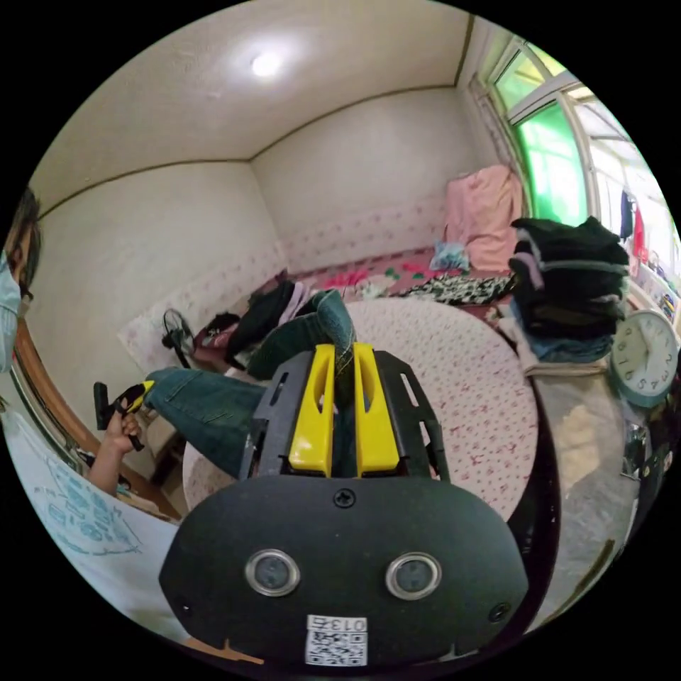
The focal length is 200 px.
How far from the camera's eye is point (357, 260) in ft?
9.52

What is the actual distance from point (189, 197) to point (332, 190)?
207.1 cm

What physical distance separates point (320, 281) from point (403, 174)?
1936 mm

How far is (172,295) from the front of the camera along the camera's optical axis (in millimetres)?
1781

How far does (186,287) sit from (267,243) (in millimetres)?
1694

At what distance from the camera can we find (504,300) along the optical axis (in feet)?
3.29

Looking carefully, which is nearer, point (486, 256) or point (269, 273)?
point (486, 256)

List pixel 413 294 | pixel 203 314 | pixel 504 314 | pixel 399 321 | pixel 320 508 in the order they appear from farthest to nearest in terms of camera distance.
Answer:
pixel 203 314, pixel 413 294, pixel 399 321, pixel 504 314, pixel 320 508

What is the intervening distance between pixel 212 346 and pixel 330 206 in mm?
2626

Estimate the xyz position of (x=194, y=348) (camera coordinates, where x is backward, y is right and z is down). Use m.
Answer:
(-1.873, -1.675, 0.050)

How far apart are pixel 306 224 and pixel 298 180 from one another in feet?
2.51

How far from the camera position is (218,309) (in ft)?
8.04

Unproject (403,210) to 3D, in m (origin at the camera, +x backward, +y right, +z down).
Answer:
(-2.408, 0.875, -1.927)

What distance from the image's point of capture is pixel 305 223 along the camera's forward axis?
2.96 metres

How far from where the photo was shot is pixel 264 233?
3017 mm

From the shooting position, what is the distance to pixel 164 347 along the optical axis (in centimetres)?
164.5

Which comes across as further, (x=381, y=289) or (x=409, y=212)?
(x=409, y=212)

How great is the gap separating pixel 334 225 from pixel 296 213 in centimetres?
71.2

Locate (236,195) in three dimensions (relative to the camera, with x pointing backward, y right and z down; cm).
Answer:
(-233.4, -166.5, -232.9)

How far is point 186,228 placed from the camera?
1801mm

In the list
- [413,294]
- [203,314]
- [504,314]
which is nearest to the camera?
[504,314]

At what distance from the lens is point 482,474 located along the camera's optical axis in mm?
365

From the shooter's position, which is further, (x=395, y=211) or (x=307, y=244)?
(x=307, y=244)
